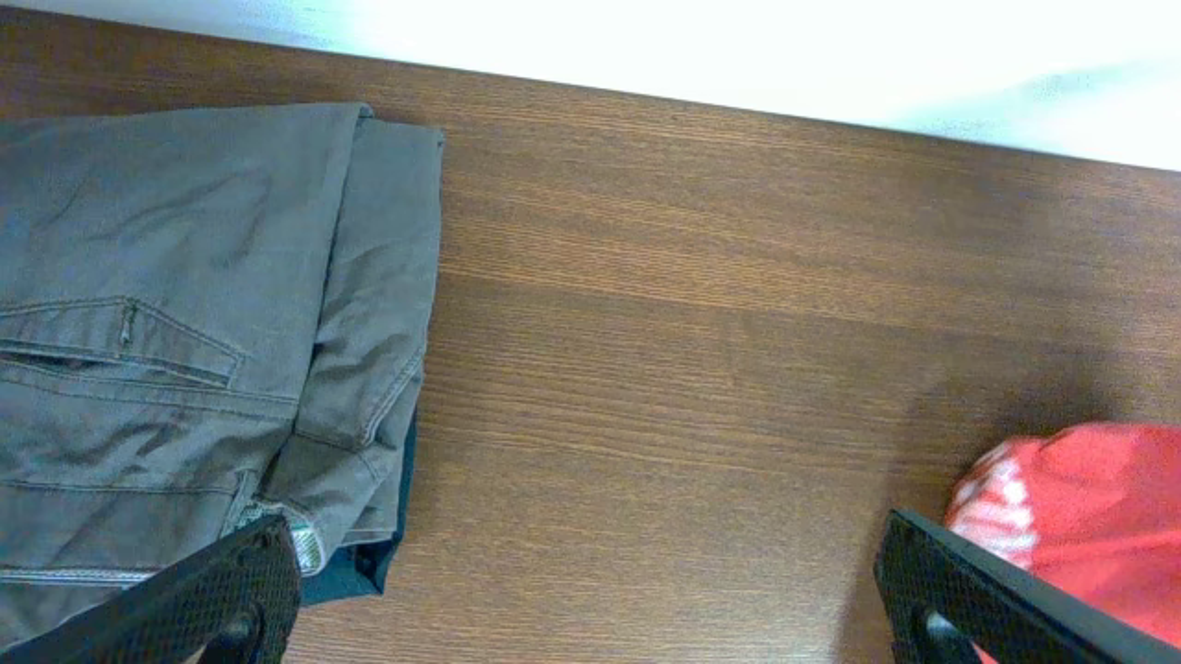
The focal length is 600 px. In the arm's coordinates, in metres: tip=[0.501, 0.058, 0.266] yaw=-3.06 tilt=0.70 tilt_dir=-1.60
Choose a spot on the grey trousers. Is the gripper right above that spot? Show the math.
Grey trousers: at (218, 233)
Where the gripper would land: (547, 495)
Error right in the image ≈ -0.171 m
Error up in the image ≈ 0.128 m
Image right, in the arm's axes = (cos(yaw), sin(yaw)) = (cos(-3.06), sin(-3.06)) = (-0.997, -0.082)
Image up, in the arm's axes = (-sin(yaw), cos(yaw)) = (0.082, -0.997)
Move = error right · image right + error up · image up = -0.171 · (-0.997, -0.082) + 0.128 · (0.082, -0.997) = (0.181, -0.114) m
Goal = tip + move = (0.501, 0.058) + (0.181, -0.114) = (0.682, -0.056) m
Length of the move = √(0.181² + (-0.114)²) = 0.214 m
Lined up (within 0.02 m)? 0.214 ≥ 0.02, so no
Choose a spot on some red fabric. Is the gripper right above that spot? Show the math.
Red fabric: at (1067, 498)
Where the gripper would land: (547, 495)
Error right in the image ≈ 0.292 m
Error up in the image ≈ 0.000 m
Image right, in the arm's axes = (cos(yaw), sin(yaw)) = (cos(-3.06), sin(-3.06)) = (-0.997, -0.082)
Image up, in the arm's axes = (-sin(yaw), cos(yaw)) = (0.082, -0.997)
Move = error right · image right + error up · image up = 0.292 · (-0.997, -0.082) + 0.000 · (0.082, -0.997) = (-0.291, -0.024) m
Goal = tip + move = (0.501, 0.058) + (-0.291, -0.024) = (0.210, 0.034) m
Length of the move = √((-0.291)² + (-0.024)²) = 0.292 m
Lined up (within 0.02 m)? 0.292 ≥ 0.02, so no
